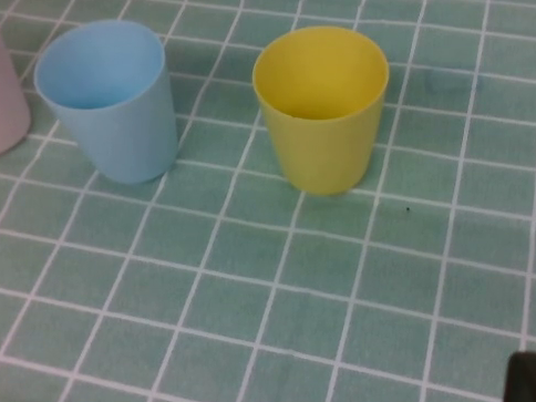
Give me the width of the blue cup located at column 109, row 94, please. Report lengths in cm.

7.2 centimetres

